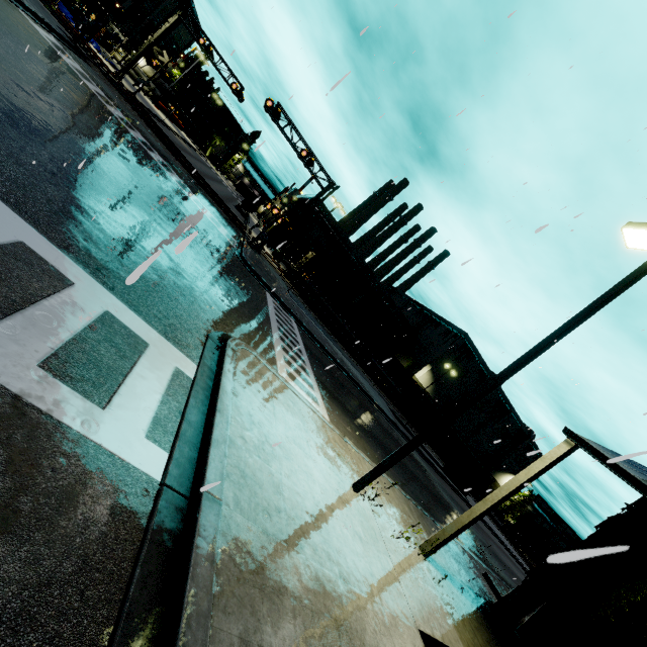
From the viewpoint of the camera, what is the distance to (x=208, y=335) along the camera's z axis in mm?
7762

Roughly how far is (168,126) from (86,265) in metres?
49.0

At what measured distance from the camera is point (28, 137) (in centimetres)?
703

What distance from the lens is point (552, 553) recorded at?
164 feet

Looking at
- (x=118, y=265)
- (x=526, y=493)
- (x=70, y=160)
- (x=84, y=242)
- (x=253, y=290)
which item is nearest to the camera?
(x=84, y=242)

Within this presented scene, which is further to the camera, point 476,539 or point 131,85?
point 131,85

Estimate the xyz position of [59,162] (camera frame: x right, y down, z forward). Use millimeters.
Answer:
(-6116, -3730, 7484)

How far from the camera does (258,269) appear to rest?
2127 centimetres

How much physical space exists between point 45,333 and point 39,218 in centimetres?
272

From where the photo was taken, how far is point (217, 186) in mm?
48094

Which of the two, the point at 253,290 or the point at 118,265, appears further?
the point at 253,290

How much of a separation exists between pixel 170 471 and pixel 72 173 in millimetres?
7711

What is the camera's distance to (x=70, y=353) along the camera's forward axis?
13.1ft

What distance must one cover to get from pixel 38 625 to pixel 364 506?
22.9 ft

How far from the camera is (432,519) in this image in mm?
13477

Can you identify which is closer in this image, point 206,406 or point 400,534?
point 206,406

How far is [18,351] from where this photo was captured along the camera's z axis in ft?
11.3

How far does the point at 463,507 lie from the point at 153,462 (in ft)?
109

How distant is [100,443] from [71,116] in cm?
1234

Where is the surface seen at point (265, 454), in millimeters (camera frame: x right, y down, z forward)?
(-1025, 2310, 5707)

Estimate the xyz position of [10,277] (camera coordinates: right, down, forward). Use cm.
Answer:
(-388, -57, 401)

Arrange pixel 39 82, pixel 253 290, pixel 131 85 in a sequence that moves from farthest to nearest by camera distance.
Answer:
pixel 131 85 → pixel 253 290 → pixel 39 82

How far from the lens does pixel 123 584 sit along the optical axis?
9.10 feet
